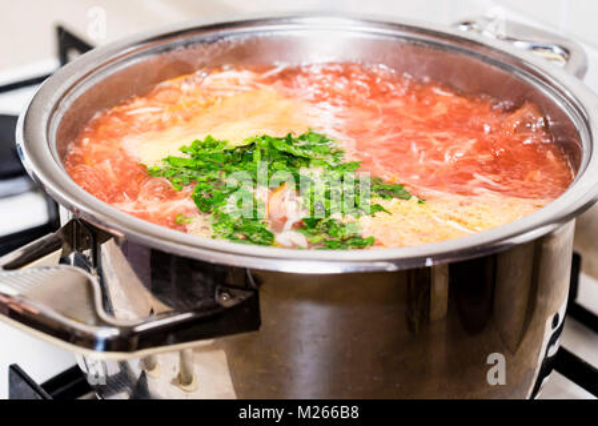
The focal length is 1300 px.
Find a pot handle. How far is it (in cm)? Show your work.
Position in the image: (532, 41)
Edges: (462, 20), (586, 61)
Size in pixels = √((586 - 462)² + (61 - 20)²) = 131 px
True size ≈ 7.2 cm
Distance from the camera = focal length × true size / size in pixels = 1300 × 7.2 / 131 = 71.5 cm
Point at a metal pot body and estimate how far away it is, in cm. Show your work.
Position in the image: (349, 326)
Edges: (81, 358), (561, 318)
Size in pixels = √((561 - 81)² + (358 - 318)²) = 482 px
True size ≈ 20.8 cm
Distance from the camera = focal length × true size / size in pixels = 1300 × 20.8 / 482 = 56.1 cm
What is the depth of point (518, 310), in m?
0.58
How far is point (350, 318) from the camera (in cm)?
55.0
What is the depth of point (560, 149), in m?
0.69
